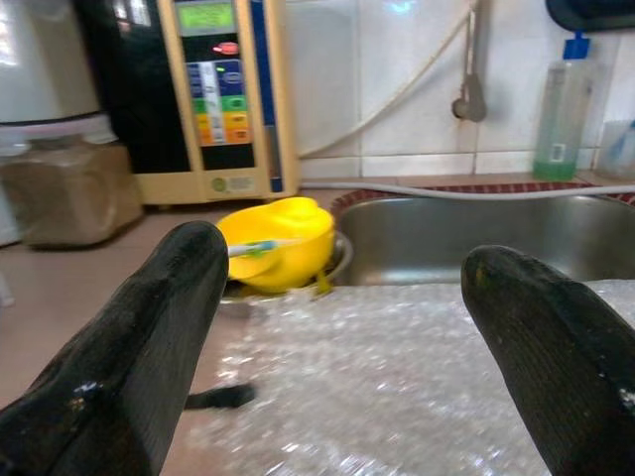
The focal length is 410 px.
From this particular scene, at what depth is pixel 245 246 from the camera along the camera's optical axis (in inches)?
12.21

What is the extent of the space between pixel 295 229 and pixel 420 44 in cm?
39.3

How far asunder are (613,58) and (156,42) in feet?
2.147

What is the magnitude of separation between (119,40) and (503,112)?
22.22 inches

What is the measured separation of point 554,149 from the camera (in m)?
0.602

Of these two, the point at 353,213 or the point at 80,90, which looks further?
the point at 353,213

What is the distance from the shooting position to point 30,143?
0.426m

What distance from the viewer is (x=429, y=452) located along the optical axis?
19.0 cm

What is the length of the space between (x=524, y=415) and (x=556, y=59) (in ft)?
2.269

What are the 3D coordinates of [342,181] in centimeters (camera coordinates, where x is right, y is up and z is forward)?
(3.8, 9.3, 68.1)

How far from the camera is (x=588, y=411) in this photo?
6.1cm

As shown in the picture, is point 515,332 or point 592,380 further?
point 515,332

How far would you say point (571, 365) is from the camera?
0.064m

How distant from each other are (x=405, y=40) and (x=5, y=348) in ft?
2.043

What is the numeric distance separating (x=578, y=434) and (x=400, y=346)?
0.189 metres

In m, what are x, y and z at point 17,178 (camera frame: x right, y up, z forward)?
(-0.334, 0.065, 0.438)

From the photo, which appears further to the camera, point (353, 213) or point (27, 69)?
point (353, 213)

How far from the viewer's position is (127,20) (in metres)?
0.468

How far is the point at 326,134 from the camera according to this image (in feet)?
2.220

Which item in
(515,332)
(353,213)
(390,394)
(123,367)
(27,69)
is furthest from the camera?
(353,213)

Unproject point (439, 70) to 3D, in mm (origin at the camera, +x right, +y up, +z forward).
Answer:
(187, 260, 625)

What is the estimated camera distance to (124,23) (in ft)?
1.538

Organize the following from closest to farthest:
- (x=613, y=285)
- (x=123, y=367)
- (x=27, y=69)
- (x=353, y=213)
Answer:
(x=123, y=367) < (x=613, y=285) < (x=27, y=69) < (x=353, y=213)
